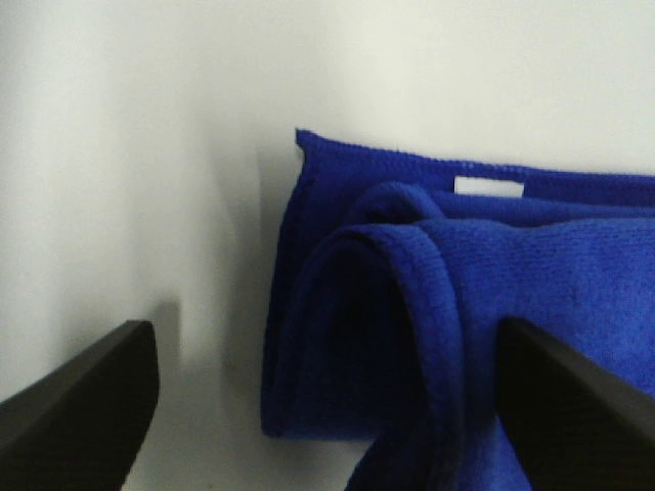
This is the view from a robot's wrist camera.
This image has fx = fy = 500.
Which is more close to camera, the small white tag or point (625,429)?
point (625,429)
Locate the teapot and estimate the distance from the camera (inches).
no teapot in view
